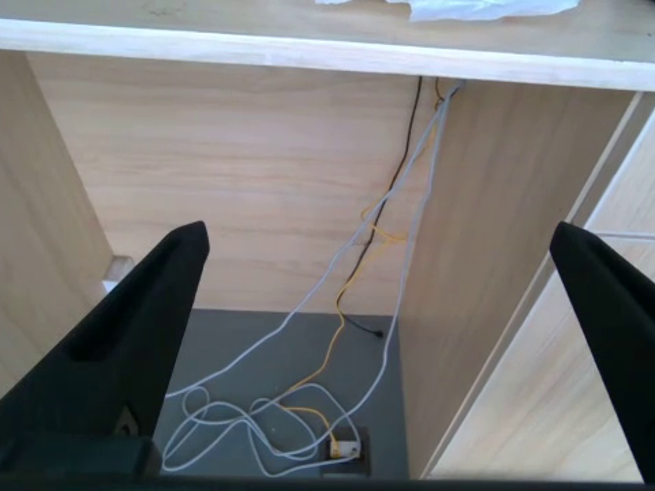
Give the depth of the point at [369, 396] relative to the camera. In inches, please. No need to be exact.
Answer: 44in.
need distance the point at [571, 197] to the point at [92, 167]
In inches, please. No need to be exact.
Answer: 36in.
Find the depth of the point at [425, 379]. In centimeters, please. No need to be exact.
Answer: 90cm.
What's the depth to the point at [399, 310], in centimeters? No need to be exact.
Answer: 123cm.
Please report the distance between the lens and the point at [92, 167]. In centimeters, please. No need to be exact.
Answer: 98cm.
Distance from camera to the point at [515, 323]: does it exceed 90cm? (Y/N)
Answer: N.
